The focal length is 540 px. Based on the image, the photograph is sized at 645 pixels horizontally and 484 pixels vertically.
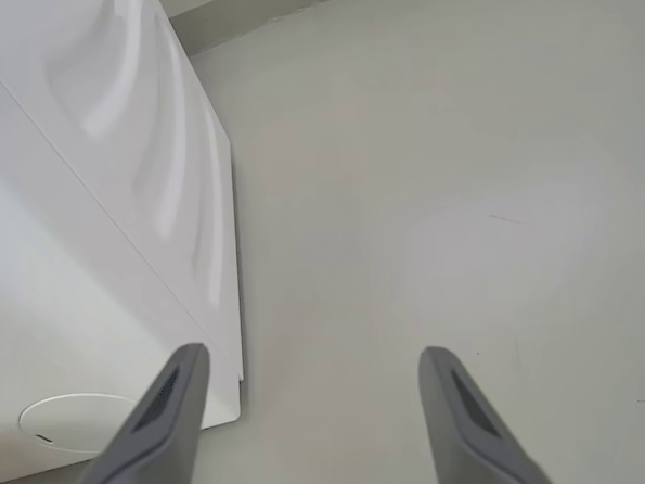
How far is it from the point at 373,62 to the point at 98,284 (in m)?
0.537

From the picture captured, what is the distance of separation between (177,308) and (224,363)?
0.080m

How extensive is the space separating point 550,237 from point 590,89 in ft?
0.647

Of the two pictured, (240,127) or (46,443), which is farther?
(240,127)

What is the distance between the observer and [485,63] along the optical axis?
649 mm

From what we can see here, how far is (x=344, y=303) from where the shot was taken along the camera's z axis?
497 mm

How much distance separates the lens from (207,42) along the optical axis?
856 millimetres

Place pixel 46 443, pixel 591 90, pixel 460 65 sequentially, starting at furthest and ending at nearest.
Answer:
pixel 460 65 > pixel 591 90 > pixel 46 443

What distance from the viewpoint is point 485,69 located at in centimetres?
64.2

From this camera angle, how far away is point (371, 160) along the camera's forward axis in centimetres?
60.6

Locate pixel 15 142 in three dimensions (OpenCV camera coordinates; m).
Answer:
(-0.144, -0.046, 0.243)

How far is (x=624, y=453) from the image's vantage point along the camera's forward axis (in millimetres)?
354

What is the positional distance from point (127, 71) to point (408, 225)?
0.288 meters

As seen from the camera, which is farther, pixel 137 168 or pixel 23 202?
pixel 137 168

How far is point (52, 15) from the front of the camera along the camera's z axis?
311 millimetres

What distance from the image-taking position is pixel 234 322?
480mm

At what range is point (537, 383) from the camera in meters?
0.400

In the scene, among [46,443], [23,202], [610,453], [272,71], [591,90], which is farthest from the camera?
[272,71]

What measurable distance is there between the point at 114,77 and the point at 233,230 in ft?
0.728

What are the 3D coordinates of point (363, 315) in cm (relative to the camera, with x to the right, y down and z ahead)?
(3.6, 6.7, 48.2)

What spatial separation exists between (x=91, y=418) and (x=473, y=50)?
58.3 centimetres

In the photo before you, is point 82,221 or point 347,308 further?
point 347,308

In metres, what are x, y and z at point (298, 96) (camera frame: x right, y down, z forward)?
(-0.034, -0.193, 0.721)
